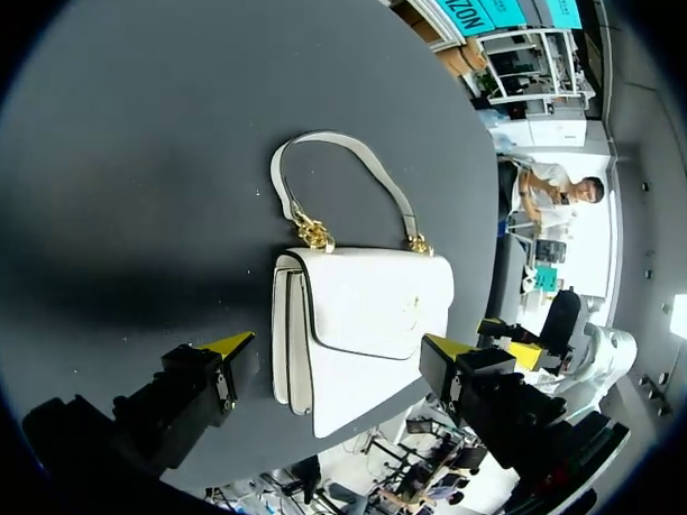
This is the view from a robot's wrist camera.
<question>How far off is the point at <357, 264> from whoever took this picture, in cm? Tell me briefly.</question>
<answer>Roughly 16.2 centimetres.</answer>
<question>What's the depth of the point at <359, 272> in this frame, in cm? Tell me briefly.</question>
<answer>Approximately 16.1 centimetres.</answer>
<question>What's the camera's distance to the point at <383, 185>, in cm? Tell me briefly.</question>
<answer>Around 24.0 centimetres.</answer>
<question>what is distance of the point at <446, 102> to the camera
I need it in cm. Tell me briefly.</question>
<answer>Estimated at 34.4 centimetres.</answer>
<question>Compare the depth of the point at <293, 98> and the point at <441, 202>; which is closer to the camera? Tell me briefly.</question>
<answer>Going with the point at <293, 98>.</answer>
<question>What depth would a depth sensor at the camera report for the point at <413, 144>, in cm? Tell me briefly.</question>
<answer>27.4 centimetres, roughly.</answer>
